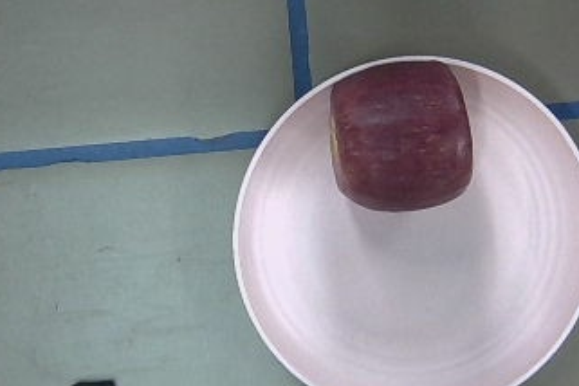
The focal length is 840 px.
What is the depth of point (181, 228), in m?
0.479
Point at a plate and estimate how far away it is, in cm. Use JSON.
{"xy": [417, 314], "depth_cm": 48.6}
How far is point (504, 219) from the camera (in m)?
0.480
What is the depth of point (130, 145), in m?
0.471
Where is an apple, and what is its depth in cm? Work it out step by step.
Location: (401, 134)
Opposite edges: (395, 62), (405, 209)
Size in pixels = √((405 − 395)² + (209 − 62)²) = 147 px
Actual size ≈ 7.3 cm
Depth = focal length × actual size / size in pixels = 840 × 7.3 / 147 = 41.7 cm
